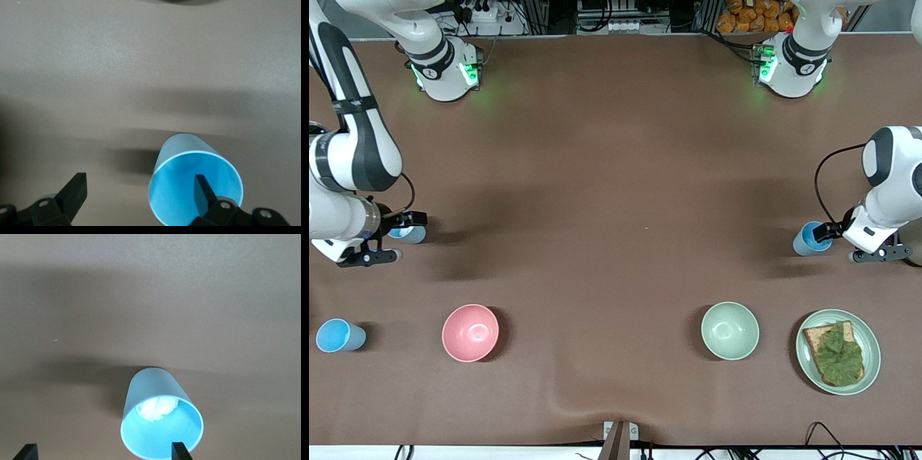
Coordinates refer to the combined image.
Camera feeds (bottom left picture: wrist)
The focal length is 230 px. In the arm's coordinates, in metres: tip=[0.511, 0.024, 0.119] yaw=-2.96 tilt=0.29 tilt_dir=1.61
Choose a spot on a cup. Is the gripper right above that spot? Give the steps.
Cup: pixel (161, 418)
Spot straight below the gripper: (114, 374)
Gap right in the picture: about 0.056 m
Gap up in the picture: about -0.046 m
Picture right, in the arm's axes = (cos(yaw), sin(yaw)) = (cos(-2.96), sin(-2.96)) = (-0.984, -0.181)
Picture up, in the arm's axes = (-sin(yaw), cos(yaw)) = (0.181, -0.984)
Move = gap right * picture right + gap up * picture up = 0.056 * (-0.984, -0.181) + (-0.046) * (0.181, -0.984) = (-0.063, 0.035) m
Target = tip + move = (0.511, 0.024) + (-0.063, 0.035) = (0.448, 0.059) m
Length of the move = sqrt((-0.063)^2 + 0.035^2) = 0.072 m
Lined up (within 0.02 m)? 0.072 >= 0.02, so no
